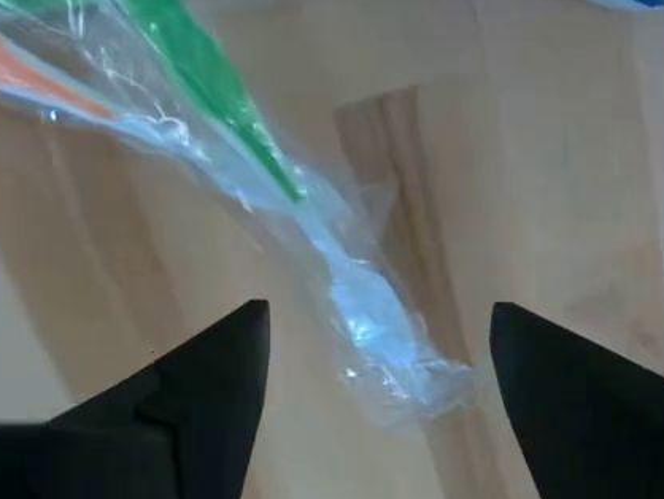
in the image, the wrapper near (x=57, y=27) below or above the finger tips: Above
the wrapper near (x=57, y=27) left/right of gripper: Left
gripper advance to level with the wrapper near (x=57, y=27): 28 mm
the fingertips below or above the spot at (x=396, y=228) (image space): Below
